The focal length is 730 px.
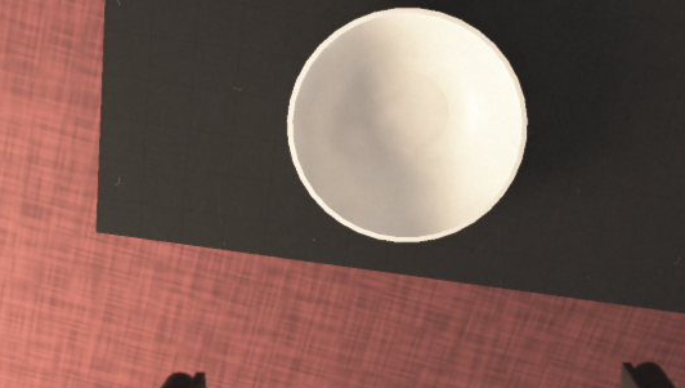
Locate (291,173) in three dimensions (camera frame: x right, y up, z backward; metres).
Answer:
(-0.034, 0.014, -0.498)

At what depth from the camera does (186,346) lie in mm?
546

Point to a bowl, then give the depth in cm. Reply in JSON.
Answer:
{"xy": [407, 125], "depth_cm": 47.8}

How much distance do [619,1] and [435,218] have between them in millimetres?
180

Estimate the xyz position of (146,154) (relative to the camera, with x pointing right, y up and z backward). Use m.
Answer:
(-0.131, 0.027, -0.501)

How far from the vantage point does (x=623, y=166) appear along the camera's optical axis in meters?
0.480

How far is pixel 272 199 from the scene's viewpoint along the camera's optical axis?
50.5 centimetres

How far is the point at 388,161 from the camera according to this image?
1.592ft

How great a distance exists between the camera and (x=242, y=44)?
0.473 metres

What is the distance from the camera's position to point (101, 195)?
1.681ft

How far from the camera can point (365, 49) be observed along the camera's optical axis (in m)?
0.454

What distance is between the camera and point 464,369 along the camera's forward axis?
53.7cm
